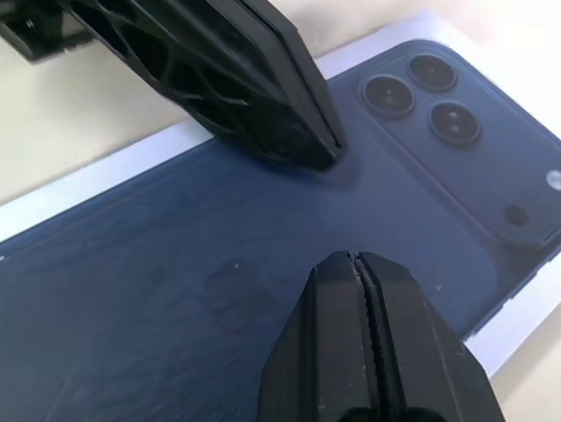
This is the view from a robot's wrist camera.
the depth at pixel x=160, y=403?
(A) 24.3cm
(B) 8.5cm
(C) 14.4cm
B
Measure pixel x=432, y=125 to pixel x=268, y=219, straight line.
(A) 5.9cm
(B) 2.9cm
A
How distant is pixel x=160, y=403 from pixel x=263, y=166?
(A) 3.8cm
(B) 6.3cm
B
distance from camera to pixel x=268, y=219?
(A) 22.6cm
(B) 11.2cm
B
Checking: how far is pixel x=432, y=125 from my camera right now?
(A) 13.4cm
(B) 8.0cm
A
